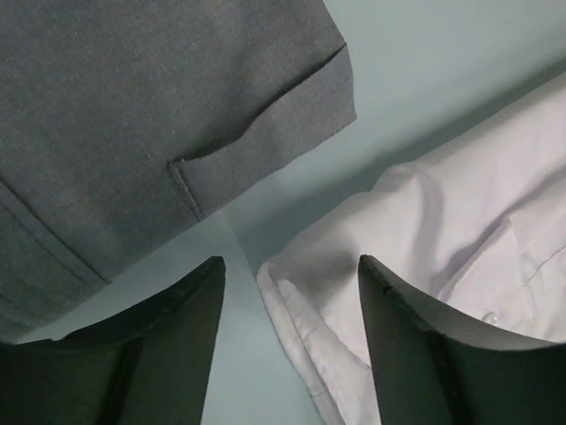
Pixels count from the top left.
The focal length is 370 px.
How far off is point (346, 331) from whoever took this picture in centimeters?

About 17.1cm

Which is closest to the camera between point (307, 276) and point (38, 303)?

Point (38, 303)

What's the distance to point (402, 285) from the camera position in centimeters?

About 10.8cm

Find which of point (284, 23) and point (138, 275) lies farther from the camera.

Point (138, 275)

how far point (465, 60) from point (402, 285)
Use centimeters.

About 12.5cm

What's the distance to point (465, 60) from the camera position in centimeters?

About 17.4cm

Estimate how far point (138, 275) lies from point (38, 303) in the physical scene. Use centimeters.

About 4.2cm

